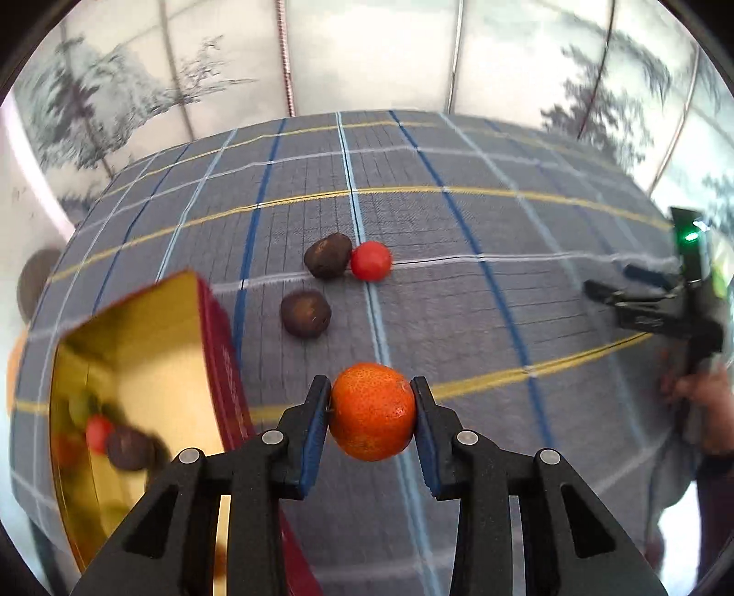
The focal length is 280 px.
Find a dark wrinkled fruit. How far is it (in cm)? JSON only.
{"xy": [327, 257], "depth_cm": 20.1}
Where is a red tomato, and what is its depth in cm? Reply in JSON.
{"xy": [370, 259], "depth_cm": 20.2}
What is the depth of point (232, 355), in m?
0.176
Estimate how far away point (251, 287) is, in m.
0.218
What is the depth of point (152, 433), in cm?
14.8
